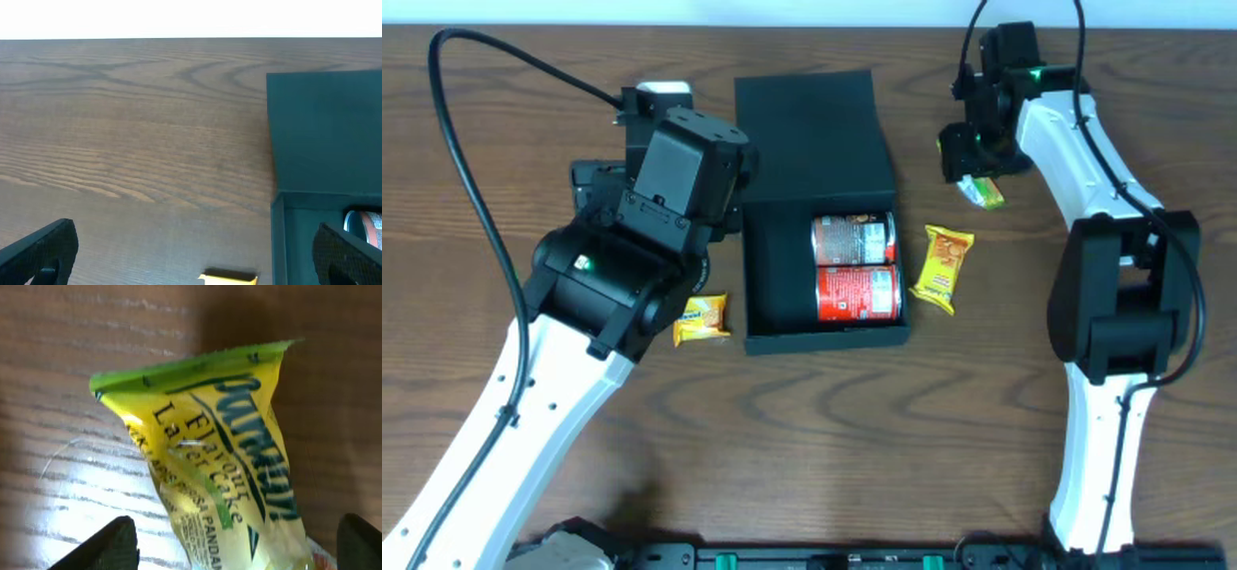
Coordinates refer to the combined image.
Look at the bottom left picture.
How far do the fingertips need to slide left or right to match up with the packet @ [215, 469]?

0.4 cm left

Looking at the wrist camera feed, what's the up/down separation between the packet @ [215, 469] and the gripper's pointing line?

2.3 cm up

